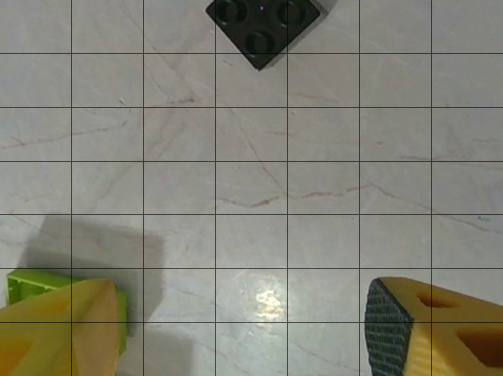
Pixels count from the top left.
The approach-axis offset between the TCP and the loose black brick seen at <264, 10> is 4.6 in.
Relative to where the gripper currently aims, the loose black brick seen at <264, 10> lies 0.3 in to the right and 0.9 in up.
